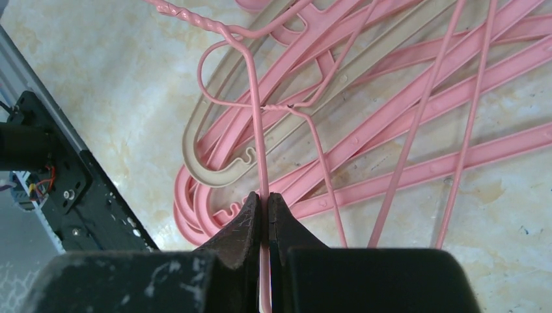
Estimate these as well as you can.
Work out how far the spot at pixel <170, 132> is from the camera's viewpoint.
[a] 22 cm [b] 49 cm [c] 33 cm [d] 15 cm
c
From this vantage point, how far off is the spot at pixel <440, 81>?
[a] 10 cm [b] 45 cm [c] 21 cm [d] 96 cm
c
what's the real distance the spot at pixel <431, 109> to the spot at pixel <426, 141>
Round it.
3 cm
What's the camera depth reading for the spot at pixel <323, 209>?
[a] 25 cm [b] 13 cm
a
